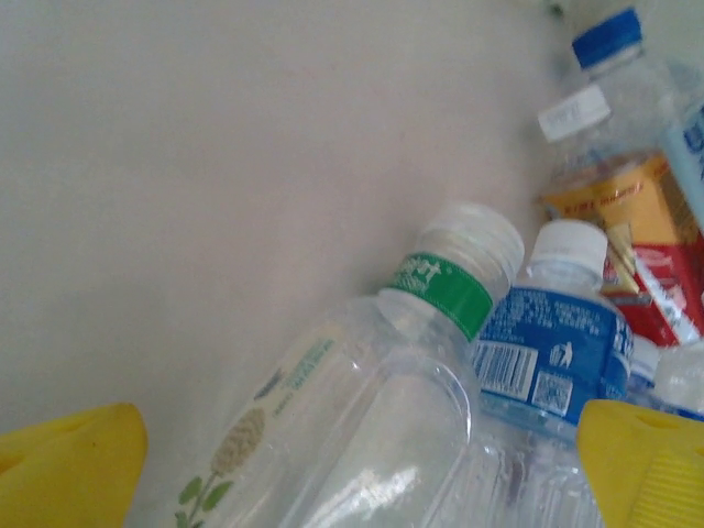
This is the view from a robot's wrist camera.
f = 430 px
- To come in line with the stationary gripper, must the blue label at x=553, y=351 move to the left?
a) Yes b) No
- a
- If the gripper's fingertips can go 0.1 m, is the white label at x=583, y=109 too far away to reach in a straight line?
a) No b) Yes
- b
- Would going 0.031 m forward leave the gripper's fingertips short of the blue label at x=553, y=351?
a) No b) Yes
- b
